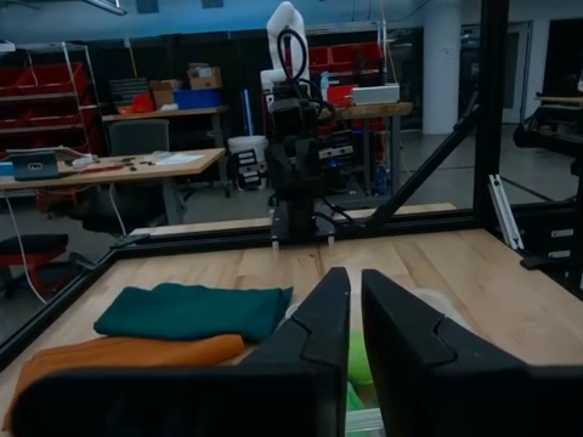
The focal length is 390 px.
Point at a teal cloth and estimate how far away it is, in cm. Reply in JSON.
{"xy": [180, 311], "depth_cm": 53.1}
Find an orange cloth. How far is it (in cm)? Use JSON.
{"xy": [107, 351], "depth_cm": 46.8}
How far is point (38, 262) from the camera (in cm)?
253.9
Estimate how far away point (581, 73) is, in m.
4.695
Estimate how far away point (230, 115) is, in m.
4.451
